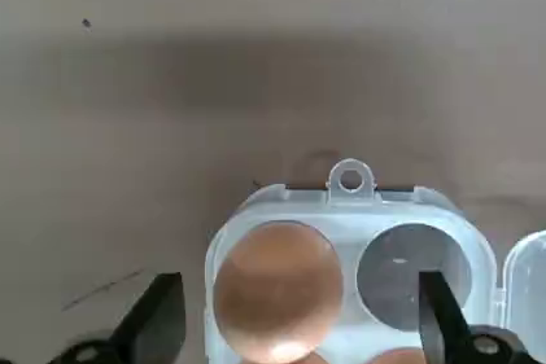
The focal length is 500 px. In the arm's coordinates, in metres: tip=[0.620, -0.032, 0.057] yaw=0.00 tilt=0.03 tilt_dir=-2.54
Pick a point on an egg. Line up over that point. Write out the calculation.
Egg: at (280, 293)
Spot straight below the gripper: (305, 279)
Error right in the picture: about -0.008 m
Error up in the picture: about -0.004 m
Picture right, in the arm's axes = (cos(yaw), sin(yaw)) = (cos(0.00), sin(0.00)) = (1.000, 0.000)
Picture up, in the arm's axes = (-sin(yaw), cos(yaw)) = (0.000, 1.000)
Move = error right * picture right + error up * picture up = -0.008 * (1.000, 0.000) + (-0.004) * (0.000, 1.000) = (-0.008, -0.004) m
New position = tip + move = (0.620, -0.032) + (-0.008, -0.004) = (0.612, -0.036) m
Length of the move = sqrt((-0.008)^2 + (-0.004)^2) = 0.009 m
Already lined up (within 0.02 m)? 0.009 < 0.02, so yes
